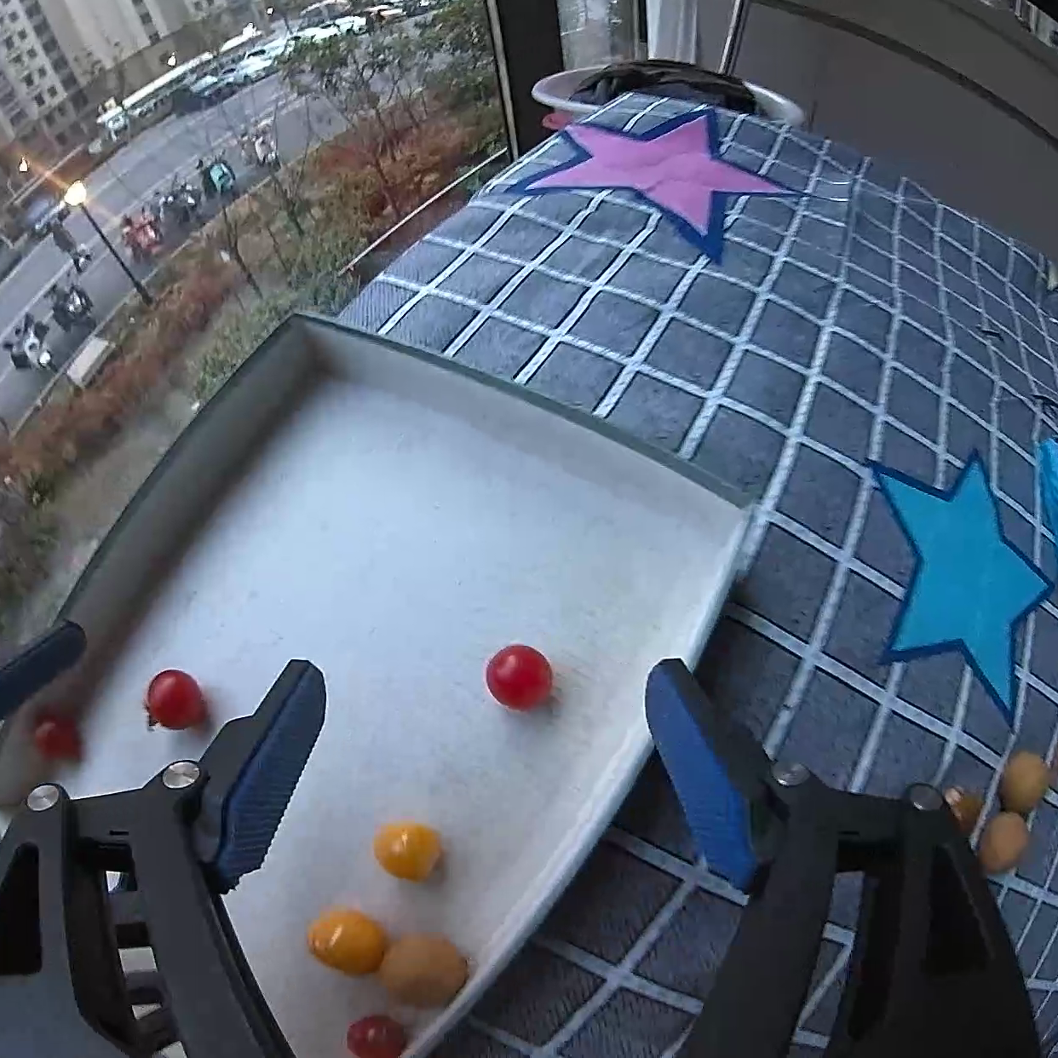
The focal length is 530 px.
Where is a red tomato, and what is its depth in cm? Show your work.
Location: (518, 671)
Opposite edges: (490, 691), (548, 663)
Size in the image = sqrt((548 - 490)**2 + (691 - 663)**2) = 64 px
Real size ~ 2.0 cm
Depth = focal length * real size / size in the image = 530 * 2.0 / 64 = 16.6 cm
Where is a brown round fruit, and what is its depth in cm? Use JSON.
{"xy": [422, 971], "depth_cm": 11.2}
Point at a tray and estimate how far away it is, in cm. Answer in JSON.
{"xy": [385, 514], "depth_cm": 20.0}
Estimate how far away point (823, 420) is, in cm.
19.5
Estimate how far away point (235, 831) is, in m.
0.07
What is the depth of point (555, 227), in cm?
27.1
